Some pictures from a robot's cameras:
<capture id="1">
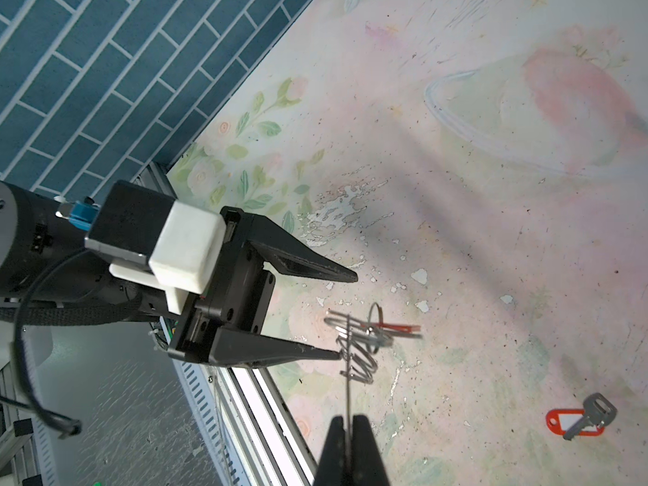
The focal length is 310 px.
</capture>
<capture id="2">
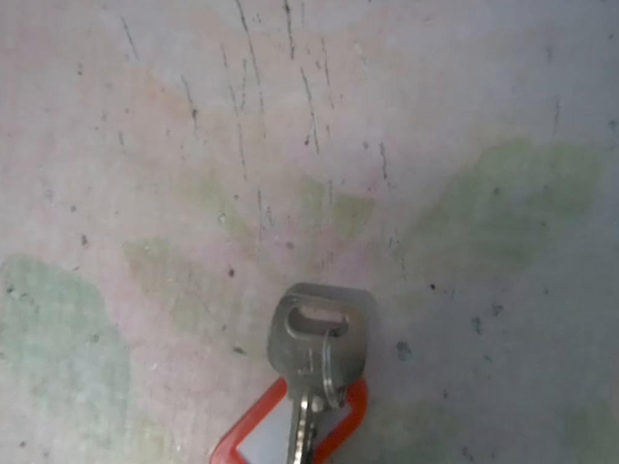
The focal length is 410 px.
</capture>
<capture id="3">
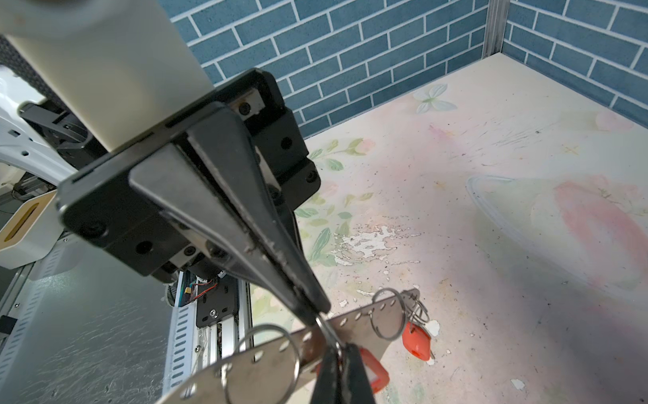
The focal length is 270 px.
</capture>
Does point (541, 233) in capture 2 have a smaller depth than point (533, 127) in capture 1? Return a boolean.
True

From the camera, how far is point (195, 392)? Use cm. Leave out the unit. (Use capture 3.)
9.6

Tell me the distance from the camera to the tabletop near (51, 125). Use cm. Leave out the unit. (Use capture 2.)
10.8

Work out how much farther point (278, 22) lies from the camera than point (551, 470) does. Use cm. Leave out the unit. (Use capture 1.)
34.7

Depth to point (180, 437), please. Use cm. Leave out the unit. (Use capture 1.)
49.4

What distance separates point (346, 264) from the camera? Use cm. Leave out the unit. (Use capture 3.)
43.6

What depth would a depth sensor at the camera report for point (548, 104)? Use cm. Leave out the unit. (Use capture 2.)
10.0

